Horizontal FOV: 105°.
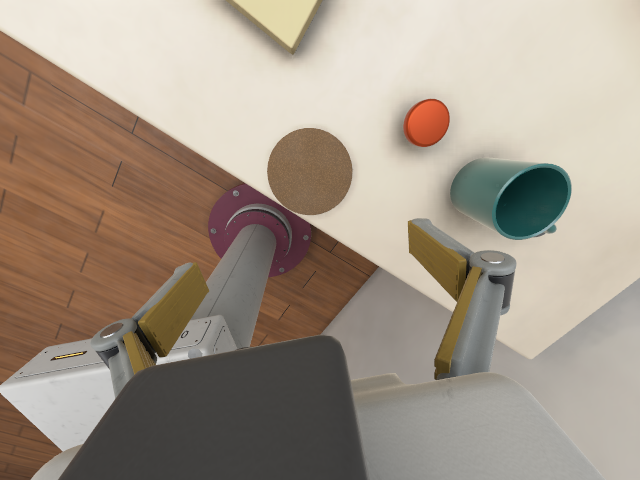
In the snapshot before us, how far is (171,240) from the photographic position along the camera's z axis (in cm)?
120.7

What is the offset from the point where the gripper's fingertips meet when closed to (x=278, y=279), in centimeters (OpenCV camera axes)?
(-21.2, 20.1, 115.4)

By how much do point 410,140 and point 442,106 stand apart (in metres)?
0.047

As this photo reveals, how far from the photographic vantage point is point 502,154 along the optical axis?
1.123 feet

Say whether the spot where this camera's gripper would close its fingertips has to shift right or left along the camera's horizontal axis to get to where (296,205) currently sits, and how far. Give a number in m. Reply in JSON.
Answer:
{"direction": "left", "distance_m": 0.023}

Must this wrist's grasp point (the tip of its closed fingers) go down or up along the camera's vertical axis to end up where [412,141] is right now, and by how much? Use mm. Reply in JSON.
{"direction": "up", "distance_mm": 130}

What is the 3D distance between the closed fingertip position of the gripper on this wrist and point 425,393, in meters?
0.131

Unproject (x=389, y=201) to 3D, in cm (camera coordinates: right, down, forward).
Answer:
(10.1, -5.6, 36.1)

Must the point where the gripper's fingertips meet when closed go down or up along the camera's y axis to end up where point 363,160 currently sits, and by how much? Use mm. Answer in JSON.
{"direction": "up", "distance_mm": 119}

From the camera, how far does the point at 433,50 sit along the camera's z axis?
0.952ft

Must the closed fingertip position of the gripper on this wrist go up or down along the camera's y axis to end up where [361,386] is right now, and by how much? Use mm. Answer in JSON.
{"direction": "down", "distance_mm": 21}

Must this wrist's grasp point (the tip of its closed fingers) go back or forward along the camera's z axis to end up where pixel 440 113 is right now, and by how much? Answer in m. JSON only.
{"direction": "forward", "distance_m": 0.113}

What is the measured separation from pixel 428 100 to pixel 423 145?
4.8 cm

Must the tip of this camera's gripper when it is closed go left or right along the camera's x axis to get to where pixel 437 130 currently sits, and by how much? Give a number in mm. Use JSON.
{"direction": "right", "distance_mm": 150}

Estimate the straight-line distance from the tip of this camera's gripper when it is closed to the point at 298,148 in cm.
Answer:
19.9

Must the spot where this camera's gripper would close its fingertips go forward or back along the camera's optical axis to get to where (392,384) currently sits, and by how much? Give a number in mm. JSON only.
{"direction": "back", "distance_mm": 119}

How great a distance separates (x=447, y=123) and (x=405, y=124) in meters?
0.048

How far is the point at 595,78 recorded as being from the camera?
0.311 meters

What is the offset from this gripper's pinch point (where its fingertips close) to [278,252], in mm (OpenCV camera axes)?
(-175, 45, 936)

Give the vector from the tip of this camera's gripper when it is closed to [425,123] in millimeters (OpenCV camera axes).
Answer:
(134, -148, 117)
